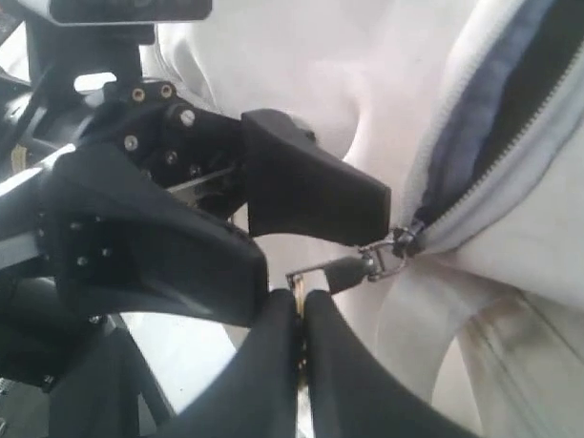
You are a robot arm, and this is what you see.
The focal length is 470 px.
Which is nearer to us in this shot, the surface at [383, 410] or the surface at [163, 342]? surface at [383, 410]
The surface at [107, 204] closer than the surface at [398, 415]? No
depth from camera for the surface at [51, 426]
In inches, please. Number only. 18.6
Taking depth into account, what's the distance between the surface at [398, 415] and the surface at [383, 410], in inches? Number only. 0.1
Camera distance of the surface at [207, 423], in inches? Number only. 2.6
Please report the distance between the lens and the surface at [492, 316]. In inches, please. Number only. 6.6
